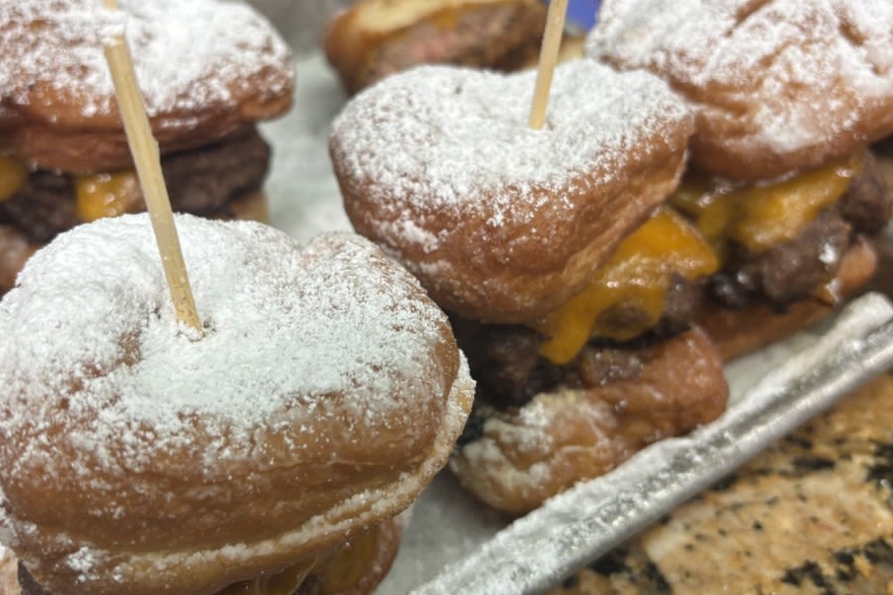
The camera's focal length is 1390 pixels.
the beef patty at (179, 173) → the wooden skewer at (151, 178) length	11.8 centimetres
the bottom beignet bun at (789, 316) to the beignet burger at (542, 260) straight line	10.0 centimetres
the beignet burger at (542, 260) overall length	9.6 centimetres
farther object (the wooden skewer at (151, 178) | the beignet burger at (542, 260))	The beignet burger
